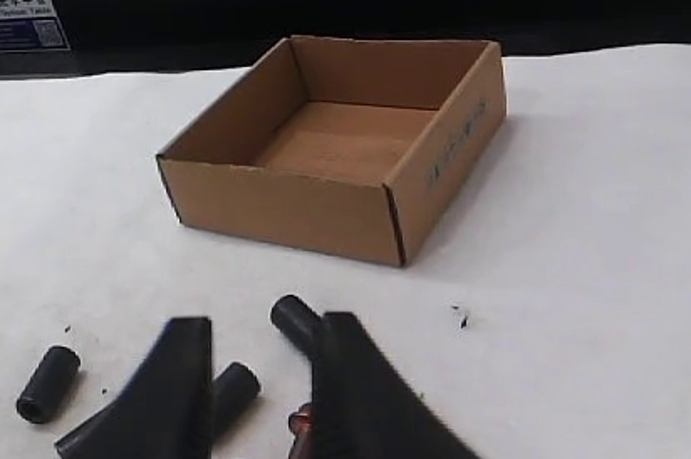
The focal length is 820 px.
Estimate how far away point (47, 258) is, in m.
0.485
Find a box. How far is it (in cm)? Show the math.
Pixel: (341, 148)
Opposite edges: (167, 146), (478, 155)
Apparent size = √((478 − 167)² + (155 − 146)²) = 311 px
Real size ≈ 17.3 cm
Depth = focal length × real size / apparent size = 820 × 17.3 / 311 = 45.6 cm
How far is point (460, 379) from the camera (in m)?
0.334
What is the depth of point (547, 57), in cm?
53.0
